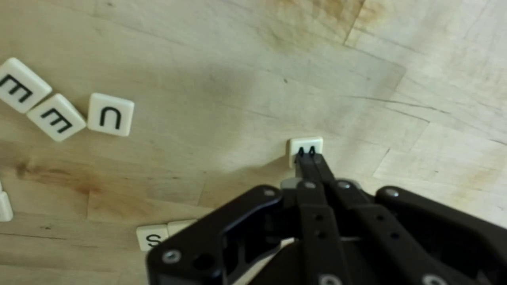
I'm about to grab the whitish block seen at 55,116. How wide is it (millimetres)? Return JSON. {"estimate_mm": 19}
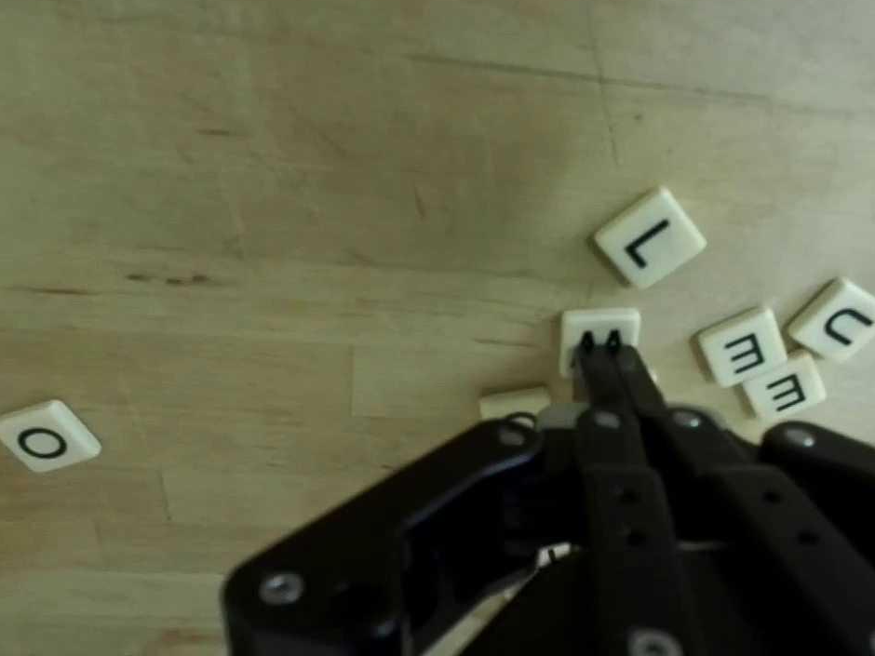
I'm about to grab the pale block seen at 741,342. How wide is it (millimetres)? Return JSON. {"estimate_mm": 19}
